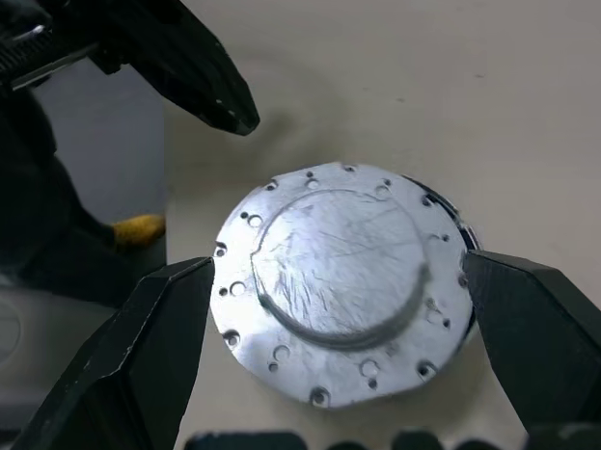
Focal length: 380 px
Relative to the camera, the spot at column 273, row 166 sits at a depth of 20.8cm.
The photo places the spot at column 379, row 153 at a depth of 20.7cm.
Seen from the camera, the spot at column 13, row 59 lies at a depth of 14.2cm.
